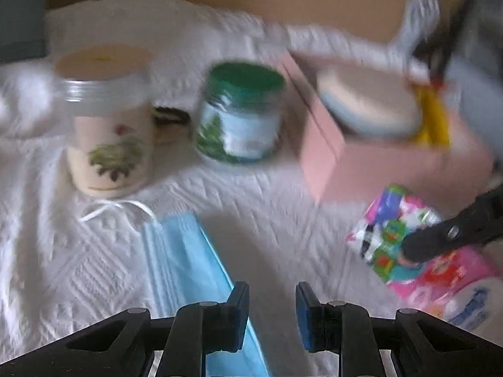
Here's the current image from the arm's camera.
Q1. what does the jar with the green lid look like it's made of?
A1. clear glass or plastic

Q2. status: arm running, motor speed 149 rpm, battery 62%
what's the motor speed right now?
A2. the motor speed is 149 rpm.

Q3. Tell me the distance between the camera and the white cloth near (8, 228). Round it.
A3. 19 centimeters

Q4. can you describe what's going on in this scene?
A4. black gripper fingers reach in from the bottom and right over a surface covered with a textured white cloth. a light blue face mask lies on the cloth, with two jars behind it. to the right there's a pink box with things in it and a colorful patterned item near the gripper.

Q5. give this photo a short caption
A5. robot gripper over a cluttered cloth-covered surface

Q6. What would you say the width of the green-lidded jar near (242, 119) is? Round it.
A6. 7 centimeters

